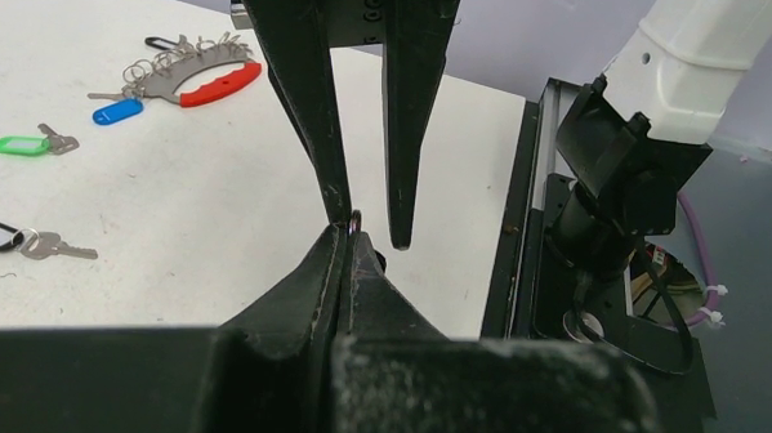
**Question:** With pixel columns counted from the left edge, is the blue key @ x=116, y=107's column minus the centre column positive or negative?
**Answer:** negative

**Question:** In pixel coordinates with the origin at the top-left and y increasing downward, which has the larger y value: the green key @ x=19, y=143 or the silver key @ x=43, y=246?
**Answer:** the silver key

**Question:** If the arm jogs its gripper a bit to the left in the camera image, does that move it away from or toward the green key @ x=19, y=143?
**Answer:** toward

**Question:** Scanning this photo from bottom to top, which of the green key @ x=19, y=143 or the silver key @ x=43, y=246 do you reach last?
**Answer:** the green key

